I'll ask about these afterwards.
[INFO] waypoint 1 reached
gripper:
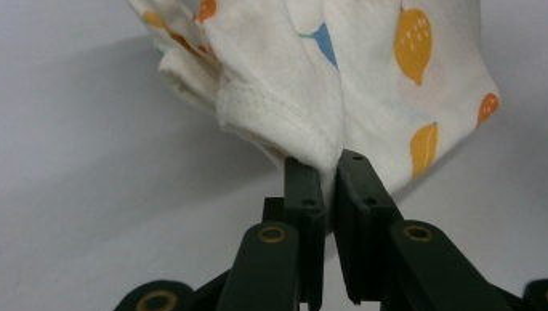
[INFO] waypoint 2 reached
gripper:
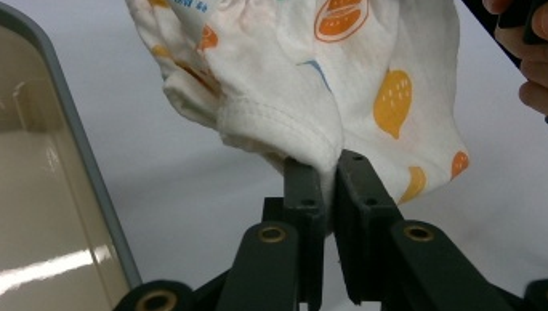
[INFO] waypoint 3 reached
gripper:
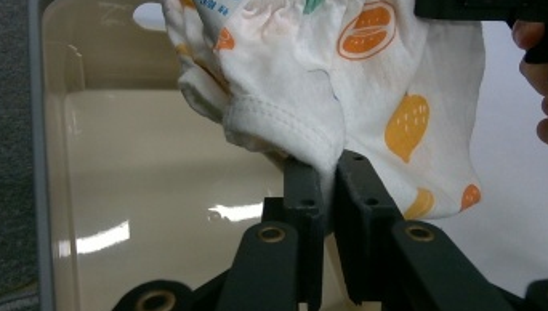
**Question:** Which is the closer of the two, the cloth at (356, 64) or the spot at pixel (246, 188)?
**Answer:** The cloth at (356, 64)

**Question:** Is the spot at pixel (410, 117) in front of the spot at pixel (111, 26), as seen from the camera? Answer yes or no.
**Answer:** Yes

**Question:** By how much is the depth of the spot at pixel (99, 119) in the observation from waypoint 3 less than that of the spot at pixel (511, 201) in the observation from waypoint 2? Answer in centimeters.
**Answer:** 12cm

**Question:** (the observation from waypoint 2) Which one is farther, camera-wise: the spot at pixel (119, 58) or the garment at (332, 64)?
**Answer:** The spot at pixel (119, 58)

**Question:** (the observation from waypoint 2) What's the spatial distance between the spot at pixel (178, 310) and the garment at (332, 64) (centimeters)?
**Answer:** Approximately 11cm

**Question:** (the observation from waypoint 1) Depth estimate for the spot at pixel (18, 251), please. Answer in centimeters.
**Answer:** Approximately 14cm

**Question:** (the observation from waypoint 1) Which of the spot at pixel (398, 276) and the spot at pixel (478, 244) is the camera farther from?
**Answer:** The spot at pixel (478, 244)

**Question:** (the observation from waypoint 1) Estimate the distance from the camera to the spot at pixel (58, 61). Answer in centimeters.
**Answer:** Approximately 16cm

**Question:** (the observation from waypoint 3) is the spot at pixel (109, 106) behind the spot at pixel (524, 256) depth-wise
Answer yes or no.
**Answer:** No

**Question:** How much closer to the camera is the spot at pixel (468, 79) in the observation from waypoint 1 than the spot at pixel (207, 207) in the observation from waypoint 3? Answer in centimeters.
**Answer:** 9cm

